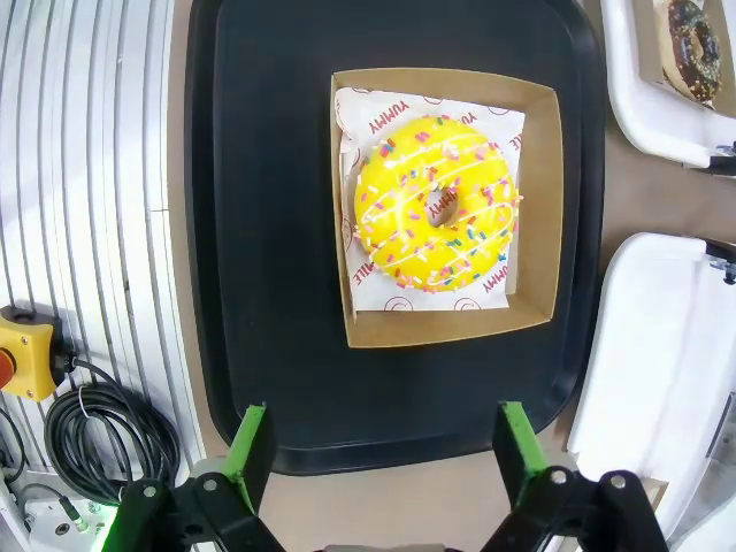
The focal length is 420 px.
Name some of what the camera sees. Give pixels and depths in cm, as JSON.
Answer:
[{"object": "black tray", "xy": [265, 229], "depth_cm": 22.8}, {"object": "yellow donut", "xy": [434, 200], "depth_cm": 21.1}]

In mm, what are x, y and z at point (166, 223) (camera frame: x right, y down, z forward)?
(-187, -56, 350)

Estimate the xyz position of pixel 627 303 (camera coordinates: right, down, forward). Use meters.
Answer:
(0.198, 0.014, 0.276)

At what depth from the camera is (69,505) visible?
1.139 ft

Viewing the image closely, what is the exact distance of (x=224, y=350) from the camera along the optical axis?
0.240 meters

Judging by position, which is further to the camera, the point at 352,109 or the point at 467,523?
the point at 467,523

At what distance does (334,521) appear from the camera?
0.284 meters

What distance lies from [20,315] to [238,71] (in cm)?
34.8

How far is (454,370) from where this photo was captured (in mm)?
272

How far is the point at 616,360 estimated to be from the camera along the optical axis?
29.0 cm

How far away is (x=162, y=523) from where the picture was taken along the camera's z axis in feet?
0.273

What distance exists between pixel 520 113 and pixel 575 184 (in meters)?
0.070

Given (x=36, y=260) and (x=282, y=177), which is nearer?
(x=282, y=177)

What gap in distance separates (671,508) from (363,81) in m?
0.638

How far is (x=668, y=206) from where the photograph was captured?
28.4cm

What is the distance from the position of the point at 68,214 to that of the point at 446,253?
1.182 feet

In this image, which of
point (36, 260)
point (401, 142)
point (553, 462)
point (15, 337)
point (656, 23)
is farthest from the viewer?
point (36, 260)

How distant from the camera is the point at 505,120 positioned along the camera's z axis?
226 mm
